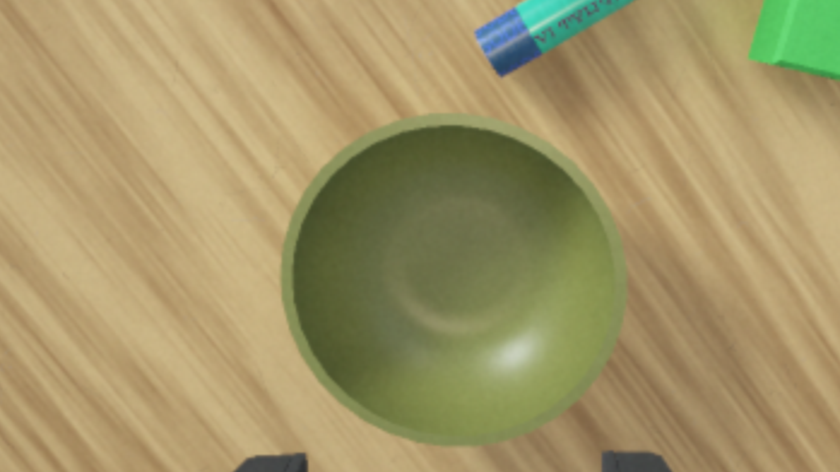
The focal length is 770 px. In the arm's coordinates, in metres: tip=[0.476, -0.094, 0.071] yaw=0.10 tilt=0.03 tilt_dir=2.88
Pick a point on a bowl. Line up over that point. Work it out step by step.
Bowl: pixel (453, 280)
Going straight down, the gripper lands at: (495, 253)
Error right in the picture ≈ -0.012 m
Error up in the picture ≈ -0.008 m
Picture right, in the arm's axes = (cos(yaw), sin(yaw)) = (cos(0.10), sin(0.10)) = (0.995, 0.100)
Picture up, in the arm's axes = (-sin(yaw), cos(yaw)) = (-0.100, 0.995)
Move = error right · picture right + error up · picture up = -0.012 · (0.995, 0.100) + (-0.008) · (-0.100, 0.995) = (-0.011, -0.009) m
Goal = tip + move = (0.476, -0.094) + (-0.011, -0.009) = (0.465, -0.103) m
Distance to move = √((-0.011)² + (-0.009)²) = 0.014 m
Lined up before moving (within 0.02 m)? 0.014 < 0.02, so yes
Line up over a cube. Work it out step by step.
Cube: pixel (826, 22)
Going straight down, the gripper lands at: (495, 253)
Error right in the picture ≈ 0.081 m
Error up in the picture ≈ 0.062 m
Picture right, in the arm's axes = (cos(yaw), sin(yaw)) = (cos(0.10), sin(0.10)) = (0.995, 0.100)
Picture up, in the arm's axes = (-sin(yaw), cos(yaw)) = (-0.100, 0.995)
Move = error right · picture right + error up · picture up = 0.081 · (0.995, 0.100) + 0.062 · (-0.100, 0.995) = (0.074, 0.070) m
Goal = tip + move = (0.476, -0.094) + (0.074, 0.070) = (0.550, -0.024) m
Distance to move = √(0.074² + 0.070²) = 0.102 m
Lined up before moving (within 0.02 m)? 0.102 ≥ 0.02, so no
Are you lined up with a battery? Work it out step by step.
Battery: pixel (574, 3)
Going straight down, the gripper lands at: (495, 253)
Error right in the picture ≈ 0.022 m
Error up in the picture ≈ 0.068 m
Picture right, in the arm's axes = (cos(yaw), sin(yaw)) = (cos(0.10), sin(0.10)) = (0.995, 0.100)
Picture up, in the arm's axes = (-sin(yaw), cos(yaw)) = (-0.100, 0.995)
Move = error right · picture right + error up · picture up = 0.022 · (0.995, 0.100) + 0.068 · (-0.100, 0.995) = (0.015, 0.070) m
Goal = tip + move = (0.476, -0.094) + (0.015, 0.070) = (0.491, -0.024) m
Distance to move = √(0.015² + 0.070²) = 0.072 m
Lined up (within 0.02 m)? 0.072 ≥ 0.02, so no
